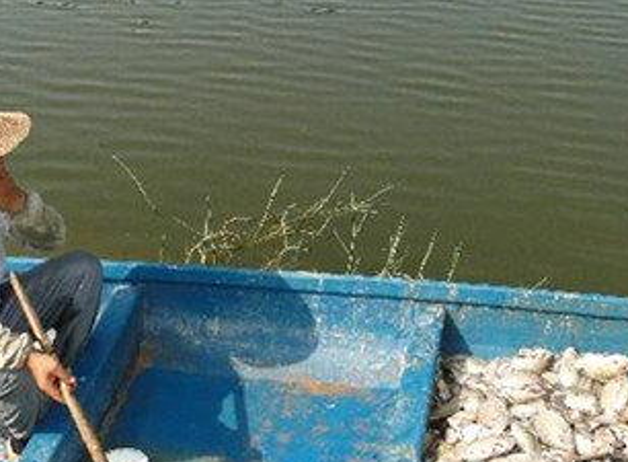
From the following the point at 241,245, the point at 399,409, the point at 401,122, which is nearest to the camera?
the point at 399,409

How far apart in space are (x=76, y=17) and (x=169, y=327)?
220 inches

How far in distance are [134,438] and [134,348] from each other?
0.56m

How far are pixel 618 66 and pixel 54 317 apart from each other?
5.96 meters

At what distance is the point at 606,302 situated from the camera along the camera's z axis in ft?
17.5

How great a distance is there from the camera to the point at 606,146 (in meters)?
8.23

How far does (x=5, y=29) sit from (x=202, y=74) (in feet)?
7.38

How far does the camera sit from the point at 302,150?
327 inches

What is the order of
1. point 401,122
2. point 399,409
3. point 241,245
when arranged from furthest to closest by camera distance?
point 401,122
point 241,245
point 399,409

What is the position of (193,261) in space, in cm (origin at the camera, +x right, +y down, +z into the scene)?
(-81, 21, 721)

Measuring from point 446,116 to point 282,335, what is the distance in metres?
3.50

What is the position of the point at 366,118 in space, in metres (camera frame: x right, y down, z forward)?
(0.42, -0.91, 8.75)

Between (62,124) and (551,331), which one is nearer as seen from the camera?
(551,331)

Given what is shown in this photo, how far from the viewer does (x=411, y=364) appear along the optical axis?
206 inches

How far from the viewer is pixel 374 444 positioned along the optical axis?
17.5ft

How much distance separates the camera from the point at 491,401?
5.18 metres

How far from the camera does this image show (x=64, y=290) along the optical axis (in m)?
5.21

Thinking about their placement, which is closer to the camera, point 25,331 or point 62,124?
point 25,331

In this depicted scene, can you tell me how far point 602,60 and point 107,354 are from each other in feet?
19.1

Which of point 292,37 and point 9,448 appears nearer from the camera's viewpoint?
point 9,448

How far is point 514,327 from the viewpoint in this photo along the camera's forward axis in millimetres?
5546

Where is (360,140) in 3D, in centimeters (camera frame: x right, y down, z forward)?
(36, -70, 844)

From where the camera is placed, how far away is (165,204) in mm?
7706
